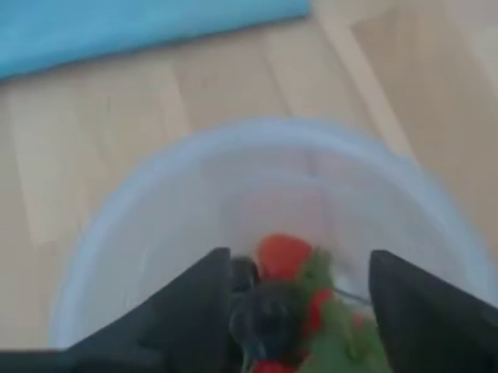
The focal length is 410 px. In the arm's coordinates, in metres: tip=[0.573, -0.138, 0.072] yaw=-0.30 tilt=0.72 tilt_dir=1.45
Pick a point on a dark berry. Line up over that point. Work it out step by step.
Dark berry: at (270, 315)
Where the gripper would land: (308, 298)
Gap right in the image ≈ -0.013 m
Gap up in the image ≈ -0.006 m
Image right, in the arm's axes = (cos(yaw), sin(yaw)) = (cos(-0.30), sin(-0.30)) = (0.955, -0.296)
Image up, in the arm's axes = (-sin(yaw), cos(yaw)) = (0.296, 0.955)
Move = gap right * image right + gap up * image up = -0.013 * (0.955, -0.296) + (-0.006) * (0.296, 0.955) = (-0.014, -0.002) m
New position = tip + move = (0.573, -0.138) + (-0.014, -0.002) = (0.559, -0.140) m
Distance to move = sqrt((-0.014)^2 + (-0.002)^2) = 0.014 m
Lined up already (within 0.02 m)? 0.014 < 0.02, so yes
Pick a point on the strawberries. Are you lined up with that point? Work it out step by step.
Strawberries: at (284, 256)
Where the gripper would land: (308, 298)
Gap right in the image ≈ -0.008 m
Gap up in the image ≈ 0.016 m
Image right, in the arm's axes = (cos(yaw), sin(yaw)) = (cos(-0.30), sin(-0.30)) = (0.955, -0.296)
Image up, in the arm's axes = (-sin(yaw), cos(yaw)) = (0.296, 0.955)
Move = gap right * image right + gap up * image up = -0.008 * (0.955, -0.296) + 0.016 * (0.296, 0.955) = (-0.003, 0.018) m
New position = tip + move = (0.573, -0.138) + (-0.003, 0.018) = (0.570, -0.120) m
Distance to move = sqrt((-0.003)^2 + 0.018^2) = 0.018 m
Lined up (within 0.02 m)? 0.018 < 0.02, so yes
